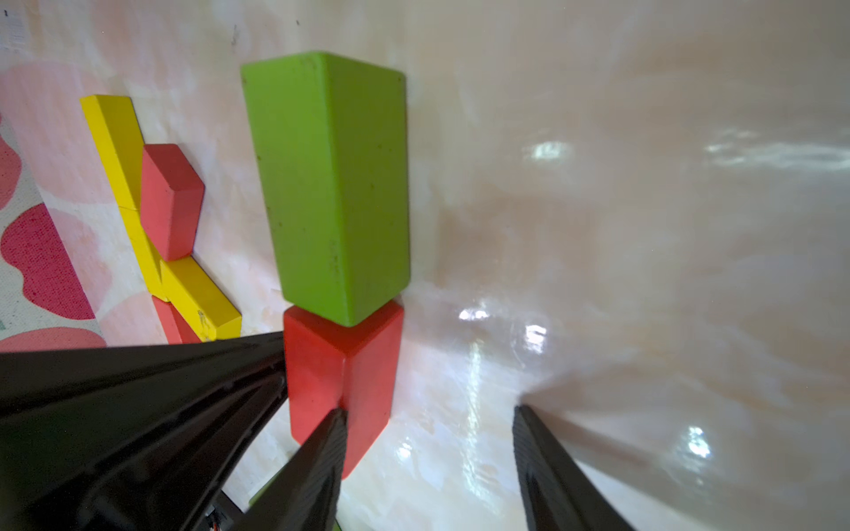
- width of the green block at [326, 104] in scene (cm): 4.0
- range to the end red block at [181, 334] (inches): 8.2
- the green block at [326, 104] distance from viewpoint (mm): 64
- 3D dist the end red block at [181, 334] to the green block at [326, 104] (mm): 225
